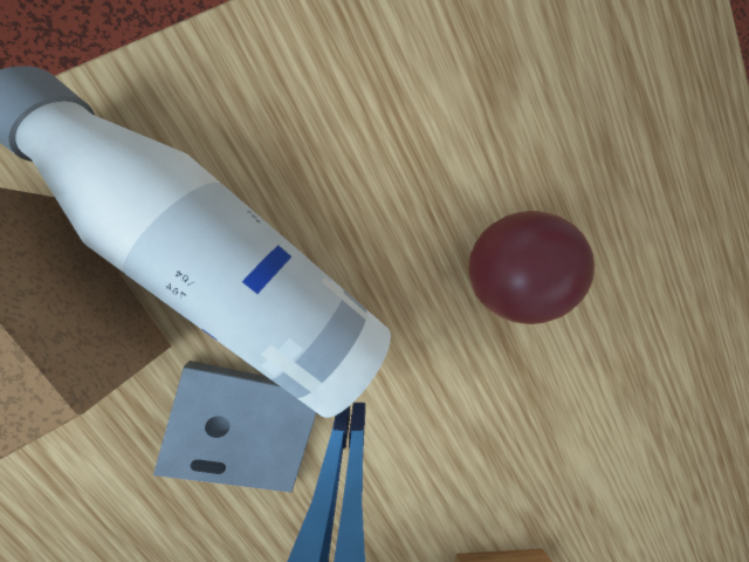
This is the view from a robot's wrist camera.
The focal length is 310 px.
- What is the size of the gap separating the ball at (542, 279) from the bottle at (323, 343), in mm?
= 49
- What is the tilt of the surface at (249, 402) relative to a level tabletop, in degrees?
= 0
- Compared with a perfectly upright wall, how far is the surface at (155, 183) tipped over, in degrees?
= 62
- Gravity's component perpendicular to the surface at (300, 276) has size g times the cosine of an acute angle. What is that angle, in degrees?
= 48
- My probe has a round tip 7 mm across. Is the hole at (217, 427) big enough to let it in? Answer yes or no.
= Yes.
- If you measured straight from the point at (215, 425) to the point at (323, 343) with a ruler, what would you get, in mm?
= 91
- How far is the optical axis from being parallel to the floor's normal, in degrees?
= 14
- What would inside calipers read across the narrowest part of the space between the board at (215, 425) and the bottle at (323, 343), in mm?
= 6
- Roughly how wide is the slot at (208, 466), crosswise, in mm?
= 7
